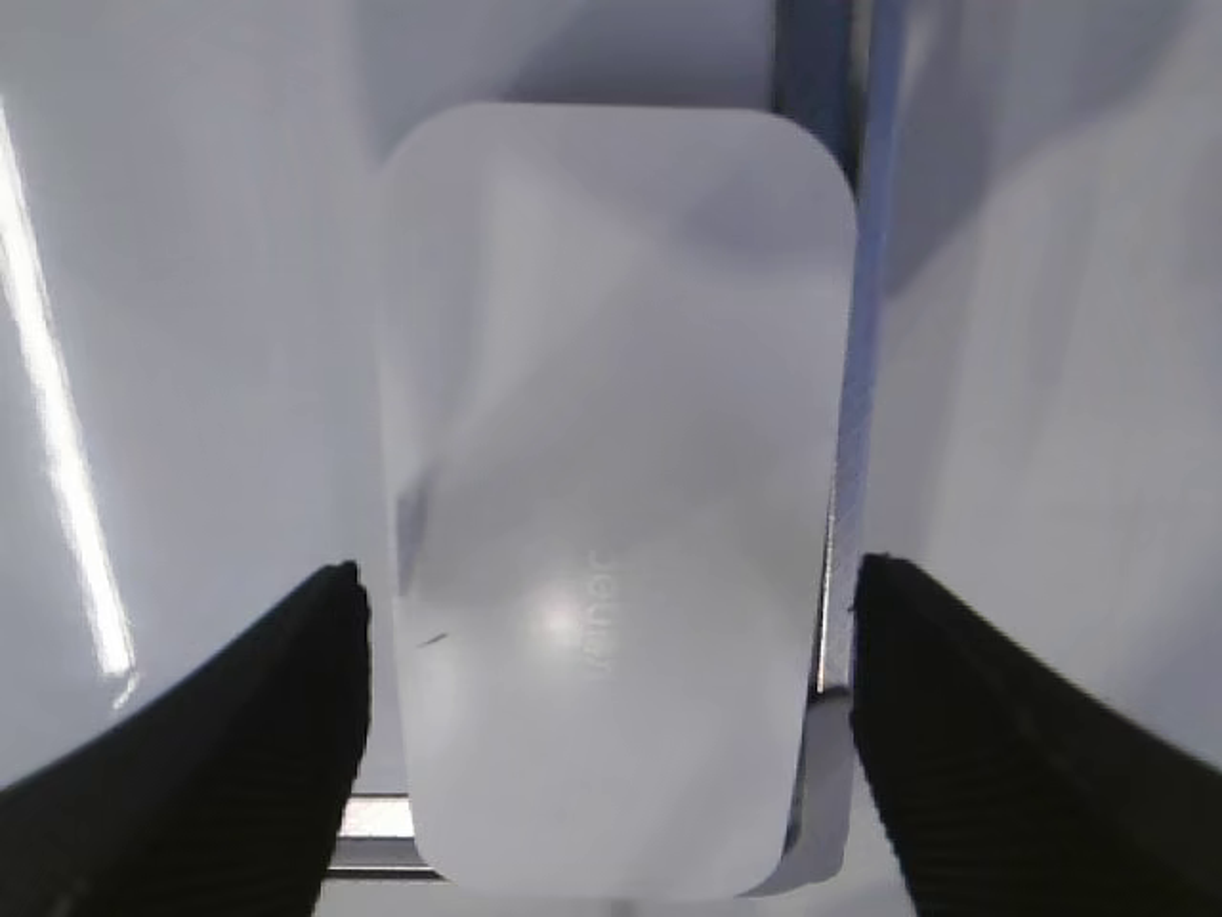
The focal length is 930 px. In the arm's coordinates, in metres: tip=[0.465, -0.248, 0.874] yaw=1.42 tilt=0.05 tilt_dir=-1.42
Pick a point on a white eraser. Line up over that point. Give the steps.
White eraser: pixel (611, 480)
Going straight down, the gripper lands at: (609, 565)
Offset right in the picture ≈ 0.001 m
Offset up in the picture ≈ 0.012 m
Picture right, in the arm's axes = (cos(yaw), sin(yaw)) = (cos(1.42), sin(1.42)) = (0.150, 0.989)
Picture up, in the arm's axes = (-sin(yaw), cos(yaw)) = (-0.989, 0.150)
Move = offset right · picture right + offset up · picture up = 0.001 · (0.150, 0.989) + 0.012 · (-0.989, 0.150) = (-0.012, 0.003) m
Target = tip + move = (0.465, -0.248) + (-0.012, 0.003) = (0.453, -0.245) m
Distance to move = √((-0.012)² + 0.003²) = 0.012 m
Lined up already (within 0.02 m)? 0.012 < 0.02, so yes
